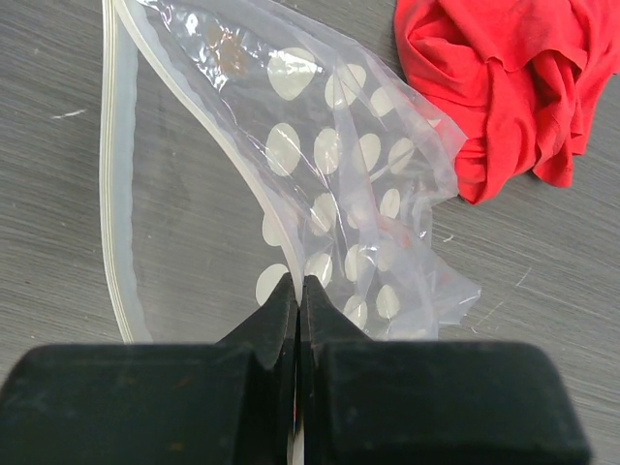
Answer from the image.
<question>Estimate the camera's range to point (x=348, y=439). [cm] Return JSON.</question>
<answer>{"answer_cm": 3.0}</answer>
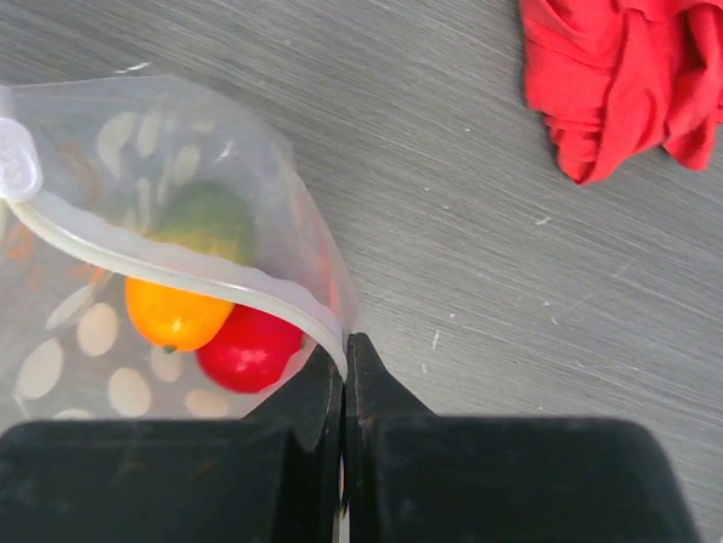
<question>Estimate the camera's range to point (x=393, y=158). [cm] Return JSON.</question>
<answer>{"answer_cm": 38.1}</answer>
